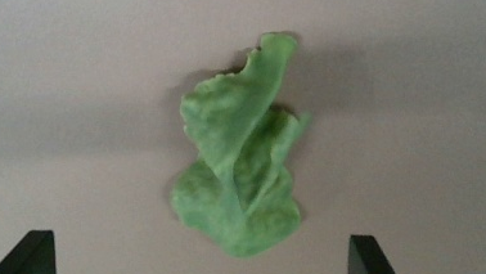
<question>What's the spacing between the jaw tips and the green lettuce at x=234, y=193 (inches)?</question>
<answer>3.0 inches</answer>
